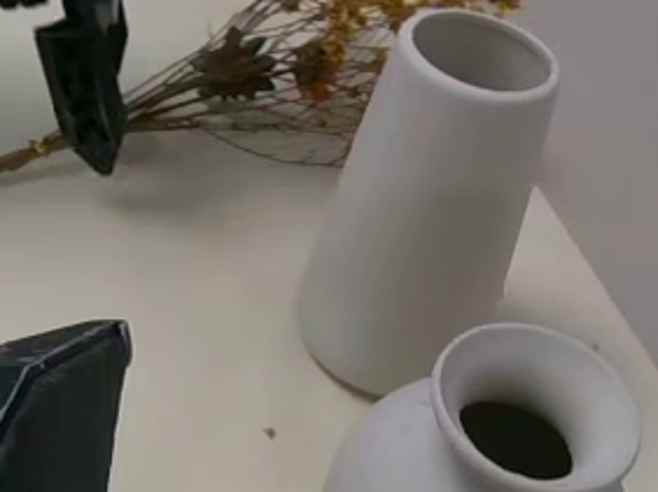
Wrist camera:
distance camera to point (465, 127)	0.294 metres
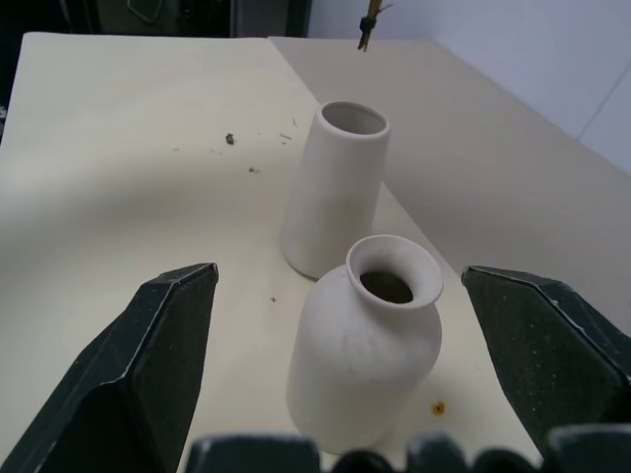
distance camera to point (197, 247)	0.361 metres
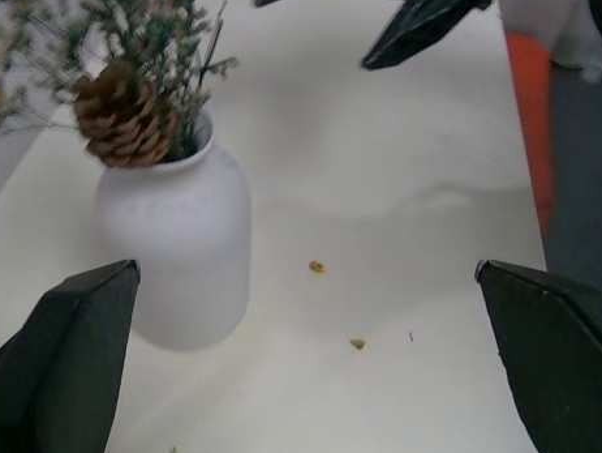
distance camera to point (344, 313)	0.325 metres
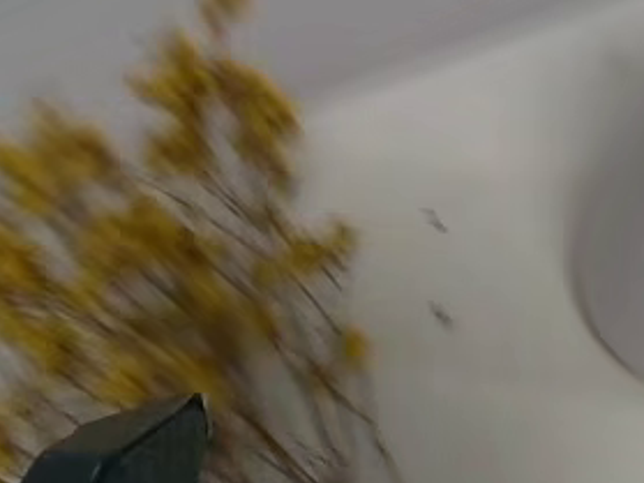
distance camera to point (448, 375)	0.277 metres
